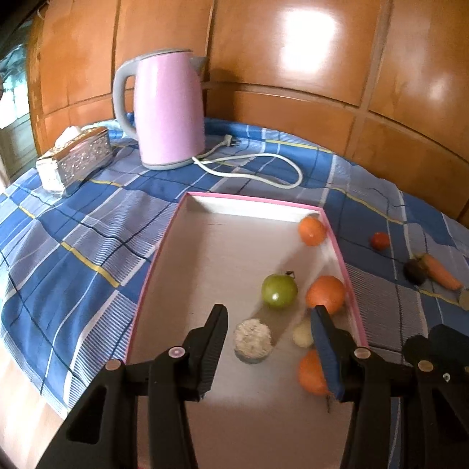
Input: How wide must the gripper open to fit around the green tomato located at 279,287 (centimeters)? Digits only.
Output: 3.2
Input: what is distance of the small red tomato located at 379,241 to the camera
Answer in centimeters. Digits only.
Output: 29.6
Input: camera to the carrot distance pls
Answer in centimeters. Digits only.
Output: 26.9
